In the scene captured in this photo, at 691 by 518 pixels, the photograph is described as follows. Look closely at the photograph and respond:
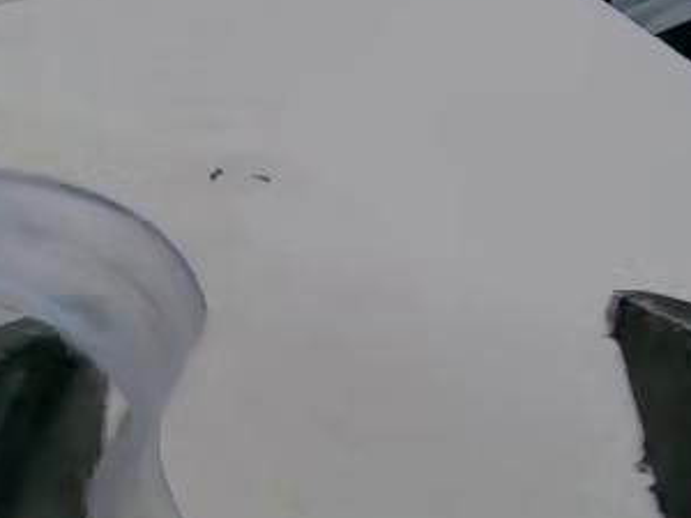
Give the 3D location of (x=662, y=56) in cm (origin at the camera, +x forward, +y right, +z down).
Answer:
(25.2, 8.6, -5.5)

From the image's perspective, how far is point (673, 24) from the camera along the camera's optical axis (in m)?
0.67

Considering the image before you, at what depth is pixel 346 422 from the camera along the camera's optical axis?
6.03 inches

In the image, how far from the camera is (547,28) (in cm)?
26.6

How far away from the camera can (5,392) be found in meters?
0.07

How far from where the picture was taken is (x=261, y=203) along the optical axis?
199mm

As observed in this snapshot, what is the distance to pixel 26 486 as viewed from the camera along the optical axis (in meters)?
0.06

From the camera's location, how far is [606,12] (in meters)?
0.27

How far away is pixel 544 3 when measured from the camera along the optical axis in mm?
277

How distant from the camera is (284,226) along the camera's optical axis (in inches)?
7.61
